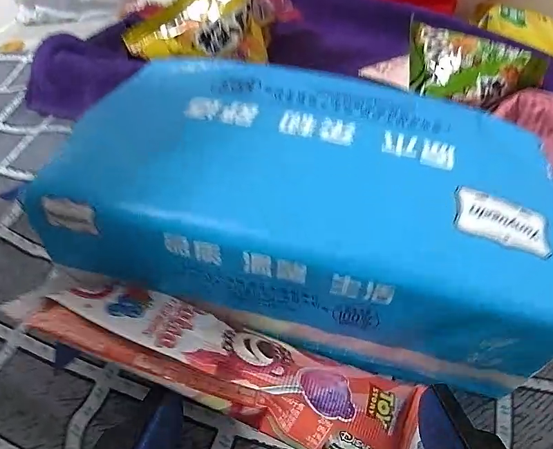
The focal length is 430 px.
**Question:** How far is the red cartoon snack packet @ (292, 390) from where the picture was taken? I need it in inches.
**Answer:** Approx. 4.0 in

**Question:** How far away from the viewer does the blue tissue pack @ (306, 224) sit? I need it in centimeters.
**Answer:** Approx. 9.4 cm

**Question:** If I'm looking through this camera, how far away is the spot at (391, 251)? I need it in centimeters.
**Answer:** Approx. 9.0 cm

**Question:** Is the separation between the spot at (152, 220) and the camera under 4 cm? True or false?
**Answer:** False

